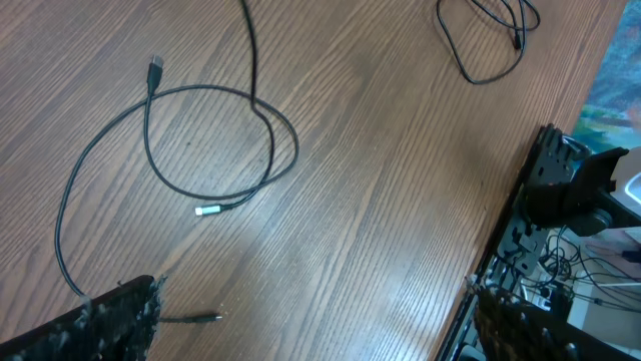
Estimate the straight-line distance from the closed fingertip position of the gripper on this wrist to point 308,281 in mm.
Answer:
338

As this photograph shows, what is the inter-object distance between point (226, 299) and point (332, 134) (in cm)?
25.2

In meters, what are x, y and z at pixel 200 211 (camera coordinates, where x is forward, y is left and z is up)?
(0.397, 0.148, -0.036)

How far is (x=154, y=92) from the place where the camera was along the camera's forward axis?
40.5cm

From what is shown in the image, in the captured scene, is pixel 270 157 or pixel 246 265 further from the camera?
pixel 270 157

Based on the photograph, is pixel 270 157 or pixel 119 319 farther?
pixel 270 157

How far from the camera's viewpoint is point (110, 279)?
0.364 m

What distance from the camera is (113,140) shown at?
38.5cm

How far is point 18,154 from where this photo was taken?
35.9 cm

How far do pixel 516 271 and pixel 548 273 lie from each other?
1.387 metres

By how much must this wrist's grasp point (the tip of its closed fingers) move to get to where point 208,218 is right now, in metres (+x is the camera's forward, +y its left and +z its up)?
(0.304, 0.138, -0.011)

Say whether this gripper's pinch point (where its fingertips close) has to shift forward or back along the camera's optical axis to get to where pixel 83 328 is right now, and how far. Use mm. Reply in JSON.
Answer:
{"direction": "back", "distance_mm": 30}

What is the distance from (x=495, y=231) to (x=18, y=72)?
2.167ft

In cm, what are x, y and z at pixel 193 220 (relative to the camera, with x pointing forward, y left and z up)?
(39.5, 15.6, -4.7)

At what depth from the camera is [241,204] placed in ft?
1.351

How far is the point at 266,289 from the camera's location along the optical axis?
405 millimetres

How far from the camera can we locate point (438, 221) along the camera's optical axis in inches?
18.81

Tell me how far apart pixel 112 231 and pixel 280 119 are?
24.2 cm

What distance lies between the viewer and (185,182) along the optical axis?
1.308ft

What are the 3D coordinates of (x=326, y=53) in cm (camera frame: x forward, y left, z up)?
(47.1, -0.6, 18.5)

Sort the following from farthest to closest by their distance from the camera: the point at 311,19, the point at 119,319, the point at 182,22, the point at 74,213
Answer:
the point at 311,19
the point at 182,22
the point at 74,213
the point at 119,319

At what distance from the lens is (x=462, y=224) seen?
487 mm

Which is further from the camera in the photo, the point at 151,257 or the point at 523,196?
the point at 523,196

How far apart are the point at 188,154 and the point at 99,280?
0.563ft

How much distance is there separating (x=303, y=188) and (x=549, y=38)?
535mm

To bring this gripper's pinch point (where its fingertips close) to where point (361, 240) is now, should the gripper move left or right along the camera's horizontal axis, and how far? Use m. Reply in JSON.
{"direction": "right", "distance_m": 0.054}

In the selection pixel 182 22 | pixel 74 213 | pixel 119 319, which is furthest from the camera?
pixel 182 22
